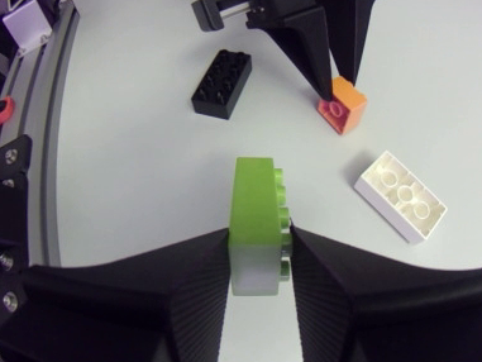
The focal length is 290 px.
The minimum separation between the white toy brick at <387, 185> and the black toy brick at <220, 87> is 4.3 inches.
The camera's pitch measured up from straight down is 25 degrees.
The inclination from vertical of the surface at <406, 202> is 88 degrees.
